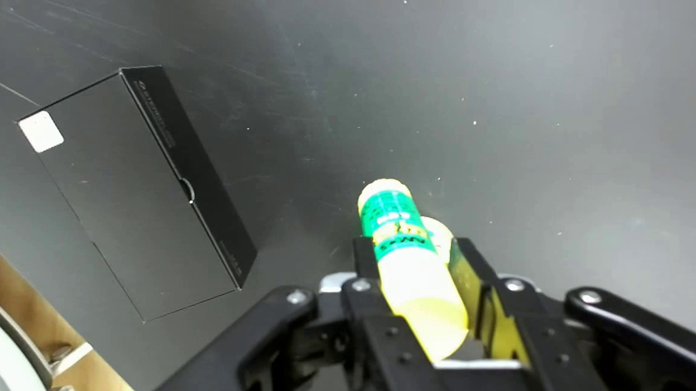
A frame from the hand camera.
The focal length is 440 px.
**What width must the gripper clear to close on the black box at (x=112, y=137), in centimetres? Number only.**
12.0

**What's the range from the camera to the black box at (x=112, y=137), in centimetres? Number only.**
34.2

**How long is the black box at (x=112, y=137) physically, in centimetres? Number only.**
19.5

